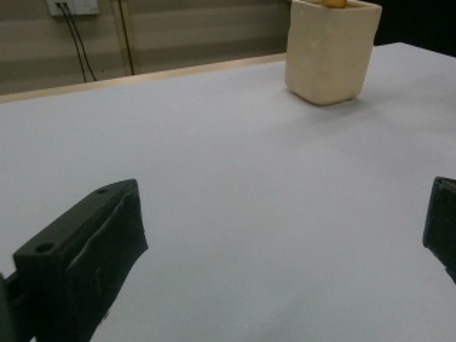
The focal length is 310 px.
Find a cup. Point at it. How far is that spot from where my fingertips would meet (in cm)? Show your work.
Where the fingertips would meet: pixel (278, 191), depth ≈ 11.4 cm
Cup: pixel (331, 49), depth ≈ 33.2 cm
Ahead = object depth − fingertip depth = 33.2 − 11.4 = 21.8 cm
Right of the fingertips ≈ 7.5 cm
Down from the fingertips ≈ -13.9 cm
Total distance = √(ahead² + right² + down²) = √(21.8² + 7.5² + (-13.9)²) = 26.9 cm
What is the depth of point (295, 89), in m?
0.389
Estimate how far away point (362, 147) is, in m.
0.305
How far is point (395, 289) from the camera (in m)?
0.176
